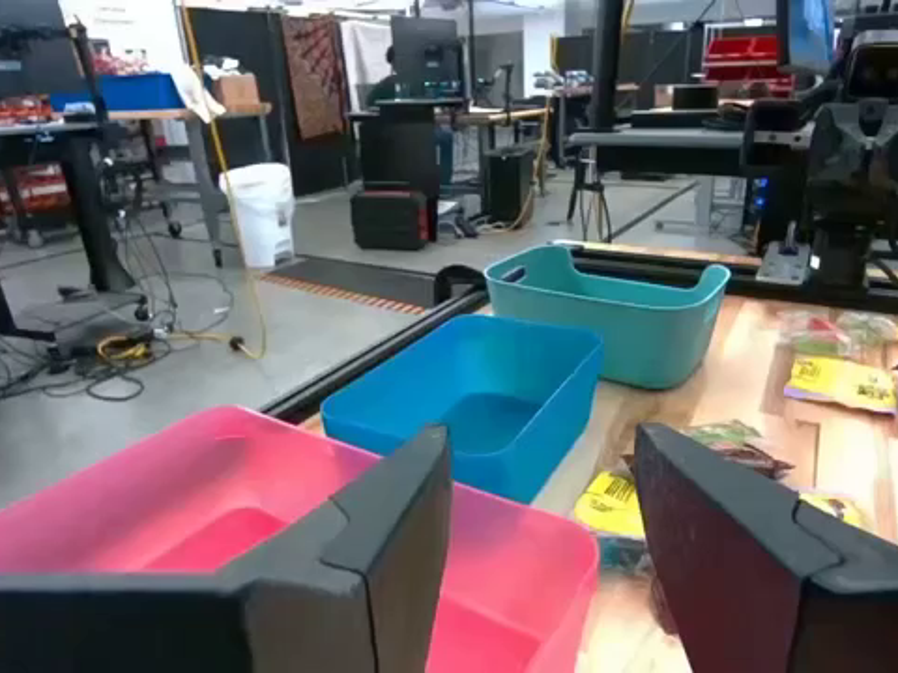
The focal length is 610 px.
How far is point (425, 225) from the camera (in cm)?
433.0
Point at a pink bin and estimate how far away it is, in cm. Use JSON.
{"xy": [174, 505], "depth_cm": 35.3}
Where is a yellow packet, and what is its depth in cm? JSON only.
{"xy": [852, 384], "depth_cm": 49.8}
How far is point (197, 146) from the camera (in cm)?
376.6
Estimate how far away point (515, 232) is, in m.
4.599
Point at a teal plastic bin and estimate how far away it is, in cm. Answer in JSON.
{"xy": [653, 320], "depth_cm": 46.6}
